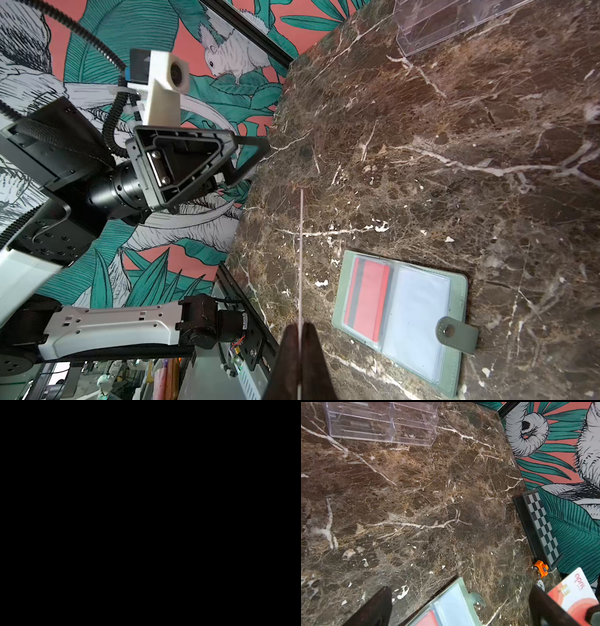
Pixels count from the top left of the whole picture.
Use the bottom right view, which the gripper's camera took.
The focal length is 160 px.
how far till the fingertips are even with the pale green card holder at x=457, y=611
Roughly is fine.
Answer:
12 cm
